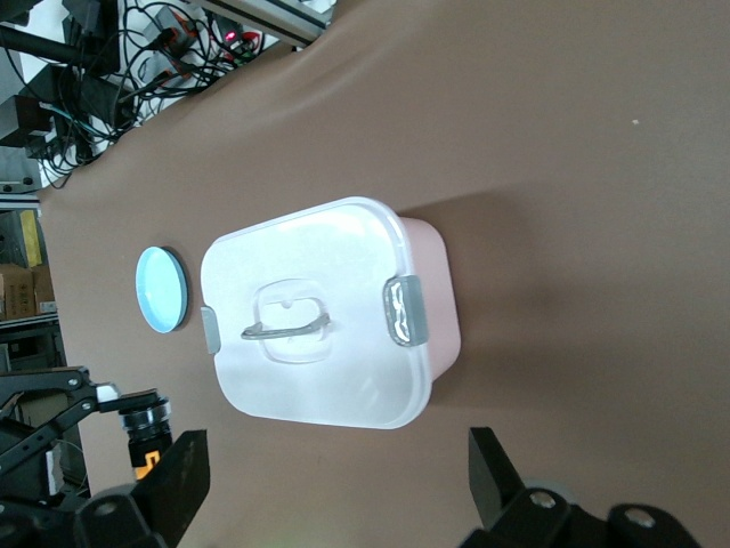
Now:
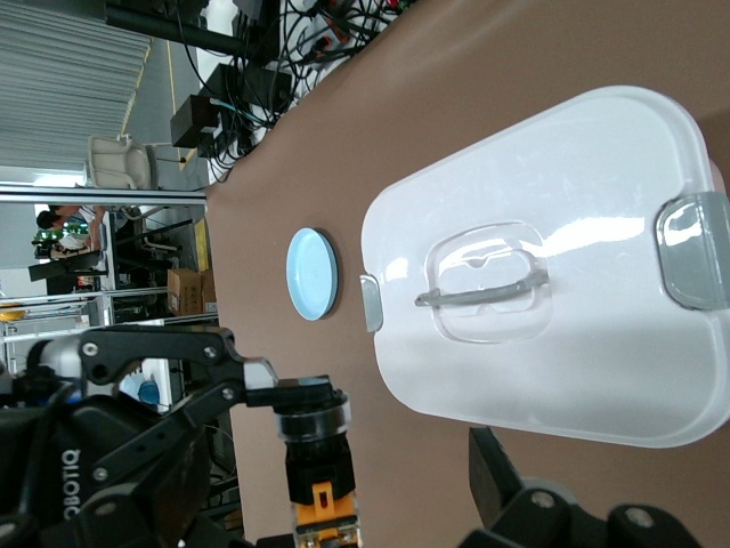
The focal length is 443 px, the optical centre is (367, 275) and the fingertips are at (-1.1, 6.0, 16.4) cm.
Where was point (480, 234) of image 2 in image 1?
[288, 284]
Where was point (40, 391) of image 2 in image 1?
out of view
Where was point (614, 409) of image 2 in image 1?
[366, 406]
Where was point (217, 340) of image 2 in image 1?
[77, 374]
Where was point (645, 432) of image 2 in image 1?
[381, 419]
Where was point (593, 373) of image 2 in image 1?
[355, 384]
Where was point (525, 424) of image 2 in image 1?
[318, 419]
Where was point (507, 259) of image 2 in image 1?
[305, 304]
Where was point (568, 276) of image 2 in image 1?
[340, 320]
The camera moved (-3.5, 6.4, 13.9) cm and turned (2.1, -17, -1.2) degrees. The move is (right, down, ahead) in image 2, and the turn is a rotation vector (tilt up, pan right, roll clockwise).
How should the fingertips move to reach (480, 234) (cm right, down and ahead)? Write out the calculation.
Same point in image 1: (288, 284)
Lens distortion: small
Corrected for the turn = (288, 284) rotated by (-2.1, 17, 1.2) degrees = (420, 300)
Disparity in y = 300 - 234 = 66 px
Pixels from centre = 300 - 275 = 25 px
Depth = (focal length × move down - pixels from centre × move ahead) / disparity = (443 × 6.4 - 25 × 13.9) / 66 = (2835.2 - 347.5) / 66 = 2487.7 / 66 = 37.7 cm
Right of the camera = (x - centre x) × depth / focal length = (480 - 367) × 37.7 / 443 = 9.6 cm
Down from the camera = (y - centre y) × depth / focal length = (234 - 275) × 37.7 / 443 = -3.5 cm
Offset = (right, down, depth) - fingertips = (9.6, -3.5, 37.7) - (-1.1, 6.0, 16.4) = (10.7, -9.5, 21.3) cm
Between the fingers? no
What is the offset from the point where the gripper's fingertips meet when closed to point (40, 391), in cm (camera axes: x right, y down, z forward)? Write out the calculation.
Same point in image 1: out of view, so can't triangulate
Depth ≈ 24.6 cm
Right of the camera ≈ -18.4 cm
Down from the camera ≈ 6.5 cm
Offset = (right, down, depth) - fingertips = (-18.4, 6.5, 24.6) - (-1.1, 6.0, 16.4) = (-17.3, 0.5, 8.2) cm
Between the fingers? no
